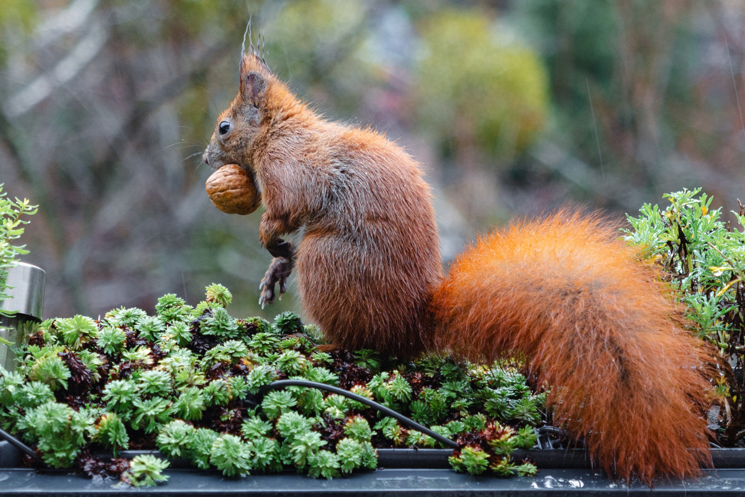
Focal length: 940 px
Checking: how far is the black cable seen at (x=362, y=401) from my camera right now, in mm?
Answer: 560
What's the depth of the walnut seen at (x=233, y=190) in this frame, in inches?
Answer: 28.0
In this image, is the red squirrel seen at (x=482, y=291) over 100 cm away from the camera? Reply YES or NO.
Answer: NO
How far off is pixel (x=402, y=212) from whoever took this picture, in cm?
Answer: 65.5
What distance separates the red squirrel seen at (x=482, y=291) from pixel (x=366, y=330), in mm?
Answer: 96
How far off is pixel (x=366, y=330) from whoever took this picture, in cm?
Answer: 64.8
